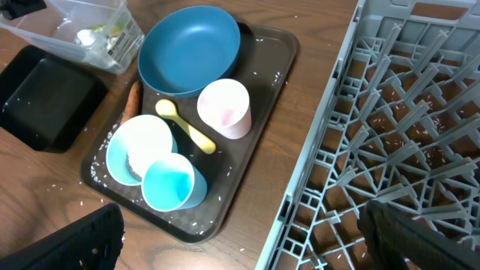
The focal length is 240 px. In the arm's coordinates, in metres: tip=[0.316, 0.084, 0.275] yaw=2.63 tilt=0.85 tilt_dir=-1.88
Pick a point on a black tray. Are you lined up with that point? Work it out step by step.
Black tray: pixel (268, 46)
Going straight down, the gripper lands at: (276, 232)
Offset right in the image ≈ -0.004 m
Offset up in the image ≈ 0.335 m
Image right, in the arm's axes = (cos(yaw), sin(yaw)) = (cos(2.63), sin(2.63)) = (-0.872, 0.490)
Image up, in the arm's axes = (-sin(yaw), cos(yaw)) = (-0.490, -0.872)
Move = offset right × image right + offset up × image up = -0.004 × (-0.872, 0.490) + 0.335 × (-0.490, -0.872) = (-0.161, -0.294) m
New position = tip + move = (0.316, 0.084) + (-0.161, -0.294) = (0.155, -0.210) m
Distance to move = √((-0.161)² + (-0.294)²) = 0.335 m
Lined up (within 0.02 m)? 0.335 ≥ 0.02, so no
